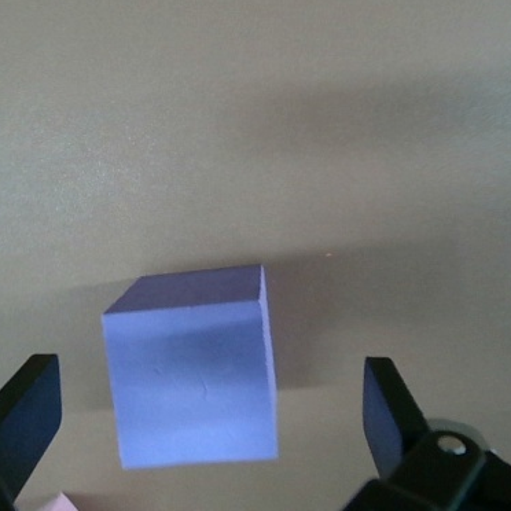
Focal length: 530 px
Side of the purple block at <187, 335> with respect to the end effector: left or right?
In this image, the purple block at <187, 335> sits on the gripper's left.
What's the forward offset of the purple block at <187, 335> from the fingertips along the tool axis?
Counting only the direction the gripper points, the purple block at <187, 335> is ahead of the jaw tips by 2.9 cm.
